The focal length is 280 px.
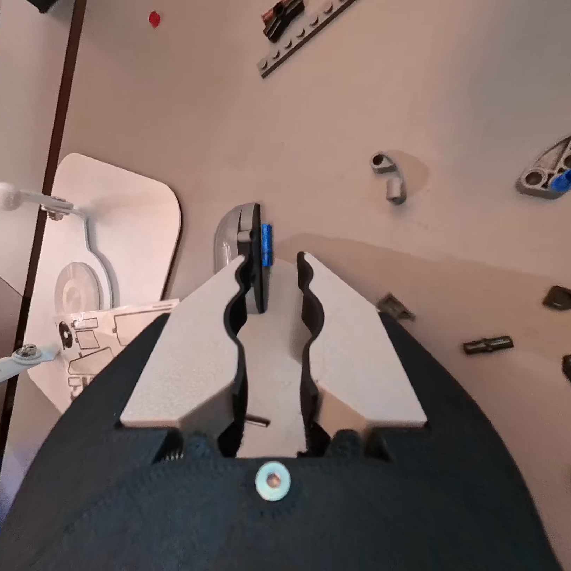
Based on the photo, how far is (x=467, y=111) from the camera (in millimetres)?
123

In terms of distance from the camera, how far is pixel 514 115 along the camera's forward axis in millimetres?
116

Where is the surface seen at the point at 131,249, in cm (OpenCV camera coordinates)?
(-11.9, -2.7, 21.1)

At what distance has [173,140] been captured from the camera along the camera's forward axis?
195 millimetres

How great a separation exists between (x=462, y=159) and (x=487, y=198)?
20 millimetres

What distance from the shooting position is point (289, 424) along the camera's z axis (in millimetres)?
160

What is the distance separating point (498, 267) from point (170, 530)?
0.137 m

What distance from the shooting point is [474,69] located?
0.121m

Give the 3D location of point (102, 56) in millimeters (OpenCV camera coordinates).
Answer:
(-153, -190, 228)

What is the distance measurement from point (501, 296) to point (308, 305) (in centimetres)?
8.0

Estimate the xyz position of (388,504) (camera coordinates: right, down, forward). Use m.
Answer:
(0.017, 0.036, 0.047)

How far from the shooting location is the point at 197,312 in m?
0.093

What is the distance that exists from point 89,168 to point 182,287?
14.3 centimetres

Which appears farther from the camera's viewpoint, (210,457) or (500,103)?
(500,103)

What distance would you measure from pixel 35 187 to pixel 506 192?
386mm

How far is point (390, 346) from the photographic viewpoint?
0.271 ft

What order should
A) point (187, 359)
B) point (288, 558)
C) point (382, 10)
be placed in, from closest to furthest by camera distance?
point (288, 558), point (187, 359), point (382, 10)

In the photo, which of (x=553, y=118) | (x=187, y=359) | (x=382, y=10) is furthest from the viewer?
(x=382, y=10)

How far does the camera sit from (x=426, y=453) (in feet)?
0.189

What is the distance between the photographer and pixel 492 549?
0.141ft

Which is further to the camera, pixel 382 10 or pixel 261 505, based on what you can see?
pixel 382 10

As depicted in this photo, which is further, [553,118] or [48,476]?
[553,118]

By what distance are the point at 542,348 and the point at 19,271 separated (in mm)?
431
